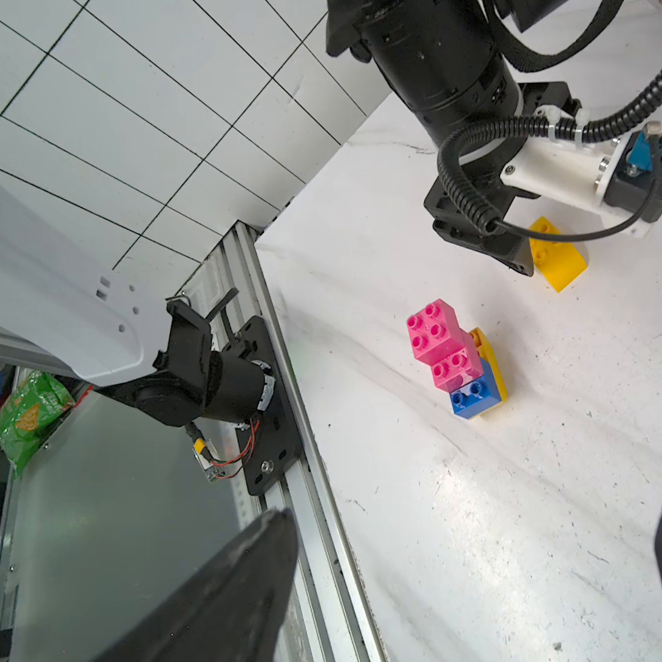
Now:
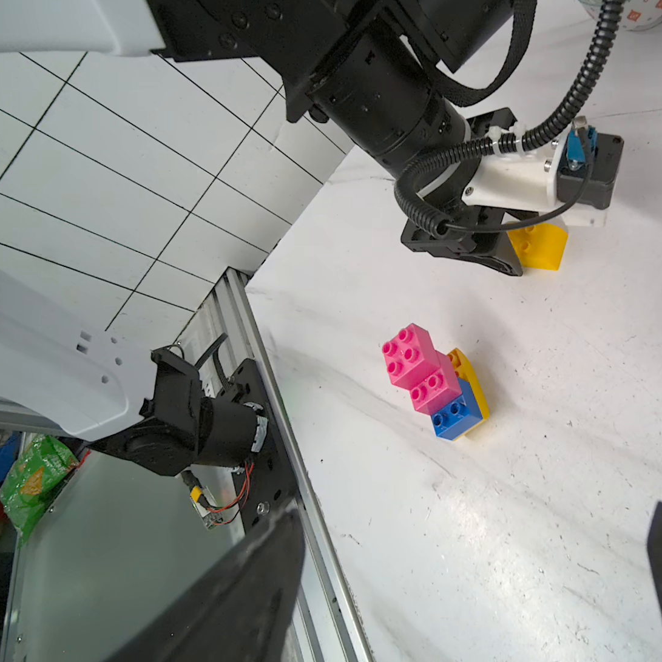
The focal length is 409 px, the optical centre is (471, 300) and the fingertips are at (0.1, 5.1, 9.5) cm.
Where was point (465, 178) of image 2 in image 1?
[507, 154]
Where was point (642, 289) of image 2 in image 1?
out of view
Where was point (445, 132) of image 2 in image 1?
[498, 100]
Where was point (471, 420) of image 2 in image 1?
[490, 402]
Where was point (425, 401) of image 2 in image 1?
[446, 379]
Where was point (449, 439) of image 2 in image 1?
[464, 417]
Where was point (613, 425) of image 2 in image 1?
[634, 420]
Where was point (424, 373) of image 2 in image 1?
[448, 350]
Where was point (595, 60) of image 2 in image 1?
out of view
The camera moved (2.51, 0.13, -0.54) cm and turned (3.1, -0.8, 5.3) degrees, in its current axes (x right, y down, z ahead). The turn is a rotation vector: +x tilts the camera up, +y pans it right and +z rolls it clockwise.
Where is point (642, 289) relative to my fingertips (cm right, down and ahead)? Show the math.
Same point in image 1: out of view, so can't triangulate
Depth by eye ≈ 29.9 cm
Right of the camera = (x − centre x) × depth / focal length = (642 − 471) × 29.9 / 409 = 12.5 cm
Down from the camera = (y − centre y) × depth / focal length = (289 − 300) × 29.9 / 409 = -0.8 cm
Offset = (right, down, depth) − fingertips = (12.5, -0.8, 29.9) − (0.1, 5.1, 9.5) = (12.4, -5.9, 20.4) cm
Would the fingertips close on that exact spot? no
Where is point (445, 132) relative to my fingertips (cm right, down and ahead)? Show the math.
Same point in image 1: (498, 100)
Lens distortion: small
With the camera's turn undone = (498, 100) rotated by (-3.1, 0.8, -5.3) degrees = (486, 125)
Disparity in x = 486 − 445 = 41 px
Pixels from centre = 486 − 471 = 15 px
Depth = (focal length × move right − pixels from centre × move ahead) / disparity = (409 × 2.51 − 15 × (-0.54)) / 41 = (1026.59 − (-8.1)) / 41 = 1034.69 / 41 = 25.2 cm
Right of the camera ≈ -1.6 cm
Down from the camera ≈ -9.6 cm
Offset = (right, down, depth) − fingertips = (-1.6, -9.6, 25.2) − (0.1, 5.1, 9.5) = (-1.7, -14.7, 15.7) cm
Would the fingertips close on that exact spot? no
